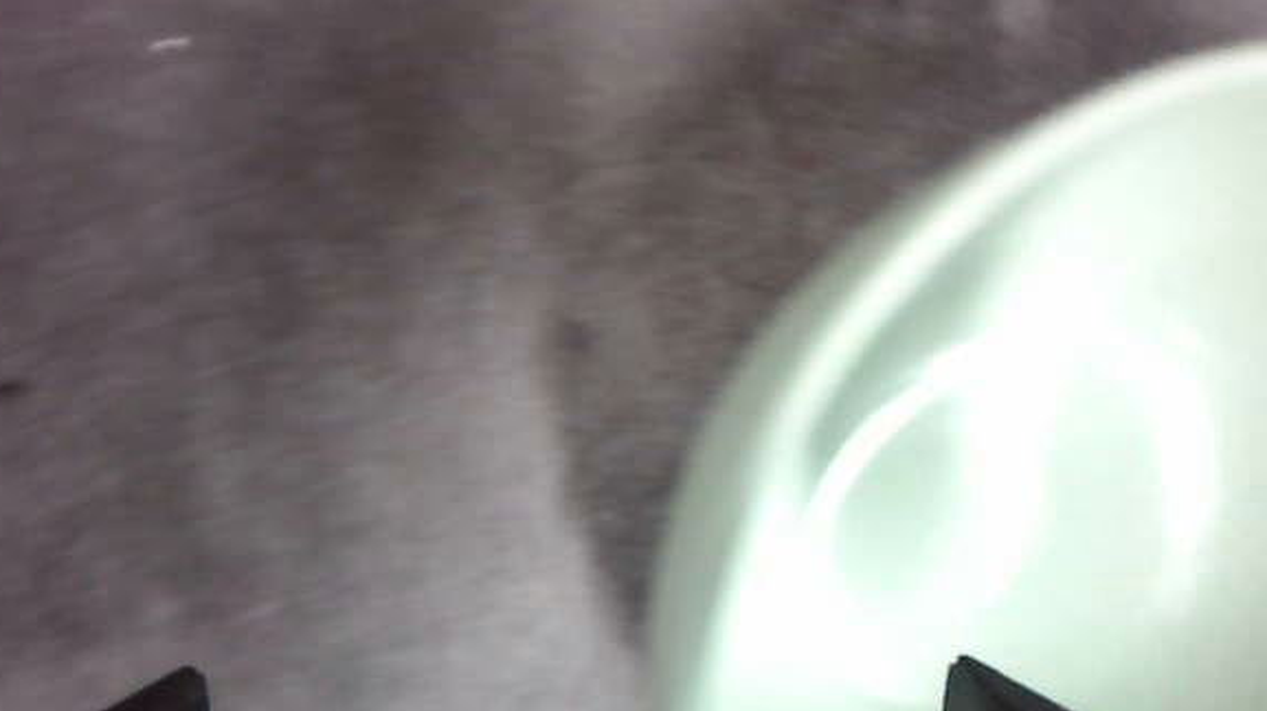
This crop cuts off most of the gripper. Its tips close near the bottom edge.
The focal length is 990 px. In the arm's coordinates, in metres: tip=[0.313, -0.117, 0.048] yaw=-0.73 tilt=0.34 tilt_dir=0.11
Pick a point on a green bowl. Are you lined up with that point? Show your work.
Green bowl: pixel (987, 444)
Going straight down, the gripper lands at: (545, 629)
Gap right in the image: about 0.069 m
Gap up in the image: about 0.026 m
Image right, in the arm's axes = (cos(yaw), sin(yaw)) = (cos(-0.73), sin(-0.73)) = (0.745, -0.667)
Image up, in the arm's axes = (-sin(yaw), cos(yaw)) = (0.667, 0.745)
Move = gap right * image right + gap up * image up = 0.069 * (0.745, -0.667) + 0.026 * (0.667, 0.745) = (0.069, -0.027) m
Target = tip + move = (0.313, -0.117) + (0.069, -0.027) = (0.382, -0.144) m
Length of the move = sqrt(0.069^2 + (-0.027)^2) = 0.074 m
Lined up (within 0.02 m)? 0.074 >= 0.02, so no
